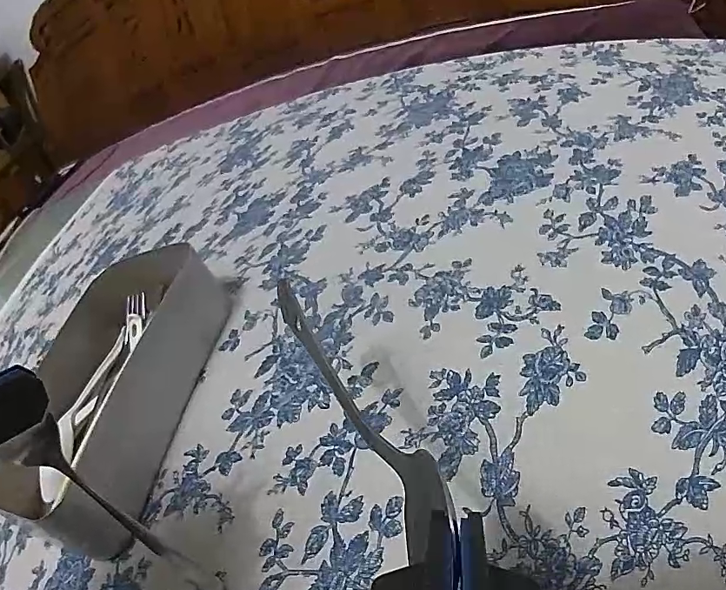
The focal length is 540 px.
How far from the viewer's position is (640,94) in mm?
399

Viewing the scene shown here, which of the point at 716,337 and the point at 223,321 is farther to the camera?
the point at 223,321

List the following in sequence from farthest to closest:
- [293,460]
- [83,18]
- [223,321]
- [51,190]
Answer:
1. [51,190]
2. [83,18]
3. [223,321]
4. [293,460]

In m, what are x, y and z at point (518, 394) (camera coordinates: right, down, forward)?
(0.070, 0.045, 0.233)

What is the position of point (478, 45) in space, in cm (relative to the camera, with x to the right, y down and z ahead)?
(20.0, -49.1, 94.4)

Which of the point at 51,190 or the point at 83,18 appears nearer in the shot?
the point at 83,18

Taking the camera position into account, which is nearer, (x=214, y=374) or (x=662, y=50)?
(x=214, y=374)

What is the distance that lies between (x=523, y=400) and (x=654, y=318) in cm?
7.8

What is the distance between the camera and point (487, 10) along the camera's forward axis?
42.32 inches

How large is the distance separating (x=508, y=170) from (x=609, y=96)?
0.143 m

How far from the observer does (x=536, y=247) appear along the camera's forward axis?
301 mm

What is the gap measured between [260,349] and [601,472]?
21.6 cm

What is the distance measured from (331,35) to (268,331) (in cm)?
113.4

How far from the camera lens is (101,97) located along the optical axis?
1.616m

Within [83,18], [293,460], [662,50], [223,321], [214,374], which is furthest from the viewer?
[83,18]

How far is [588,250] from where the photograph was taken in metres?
0.283

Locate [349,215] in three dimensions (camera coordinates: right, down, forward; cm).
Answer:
(-1.1, -6.0, 40.4)

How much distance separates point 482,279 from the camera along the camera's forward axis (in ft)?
0.974

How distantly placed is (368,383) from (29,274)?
0.679 metres

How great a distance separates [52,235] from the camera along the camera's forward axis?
783 millimetres

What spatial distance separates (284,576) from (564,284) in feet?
0.665

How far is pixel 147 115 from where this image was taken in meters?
1.585

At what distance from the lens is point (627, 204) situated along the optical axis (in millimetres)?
299
